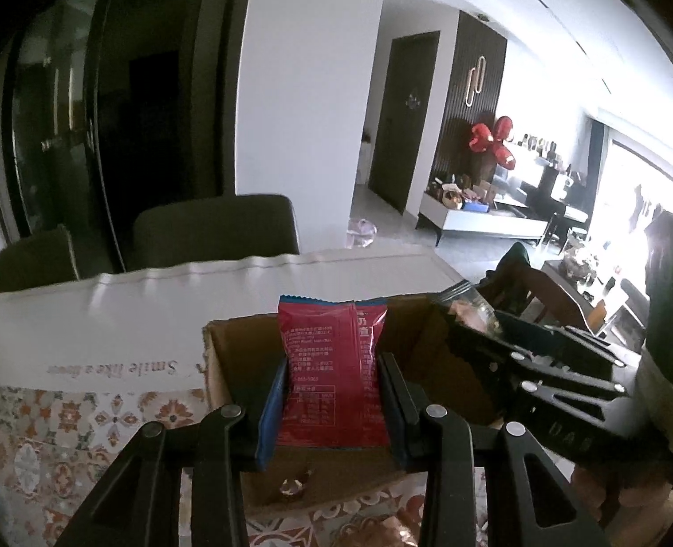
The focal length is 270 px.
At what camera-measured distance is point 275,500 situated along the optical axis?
194 mm

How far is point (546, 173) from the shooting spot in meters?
2.597

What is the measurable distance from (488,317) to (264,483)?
25.5 cm

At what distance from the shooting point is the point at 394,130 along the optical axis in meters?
2.830

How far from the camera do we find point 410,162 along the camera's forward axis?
263.6 centimetres

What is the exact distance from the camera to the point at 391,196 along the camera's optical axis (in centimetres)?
306.3

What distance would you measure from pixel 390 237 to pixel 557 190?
2.549m

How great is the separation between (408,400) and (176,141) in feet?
4.818

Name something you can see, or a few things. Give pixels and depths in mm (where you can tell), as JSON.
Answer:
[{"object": "copper-coloured wrapper", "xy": [376, 540]}, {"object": "white table", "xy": [114, 309], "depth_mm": 371}, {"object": "patterned tablecloth", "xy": [70, 429]}, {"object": "cardboard box", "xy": [230, 371], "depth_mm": 229}]

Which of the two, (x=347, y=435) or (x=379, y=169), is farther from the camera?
(x=379, y=169)

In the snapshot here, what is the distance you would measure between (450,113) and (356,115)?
1446mm

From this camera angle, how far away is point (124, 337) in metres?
0.330

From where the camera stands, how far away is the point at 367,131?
327.4cm

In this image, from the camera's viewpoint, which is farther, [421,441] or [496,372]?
[496,372]

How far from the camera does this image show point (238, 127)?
100.0 cm

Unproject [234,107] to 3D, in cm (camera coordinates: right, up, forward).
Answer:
(-42.4, 70.6, 93.6)

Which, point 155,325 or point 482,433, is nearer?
point 482,433

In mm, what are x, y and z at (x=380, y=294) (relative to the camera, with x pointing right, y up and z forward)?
(83, -39, 505)
